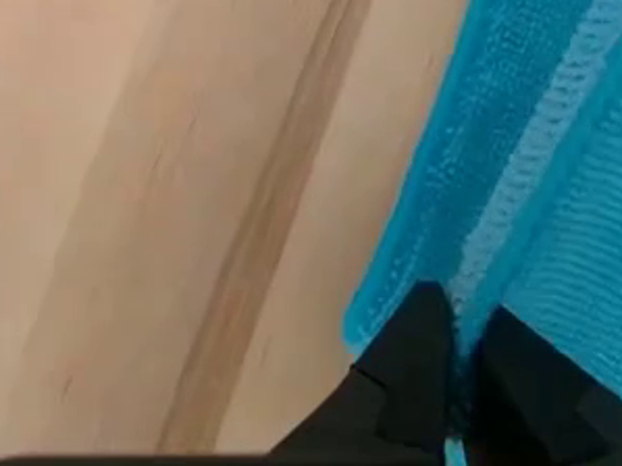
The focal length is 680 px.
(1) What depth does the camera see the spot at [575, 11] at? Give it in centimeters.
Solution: 12.4 centimeters.
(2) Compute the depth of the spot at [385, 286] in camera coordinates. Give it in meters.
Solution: Somewhere near 0.130 meters.
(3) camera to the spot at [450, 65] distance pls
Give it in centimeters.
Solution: 13.0 centimeters.
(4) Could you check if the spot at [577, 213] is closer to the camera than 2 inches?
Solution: No
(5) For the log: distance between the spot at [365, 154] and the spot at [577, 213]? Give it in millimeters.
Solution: About 43 millimeters apart.
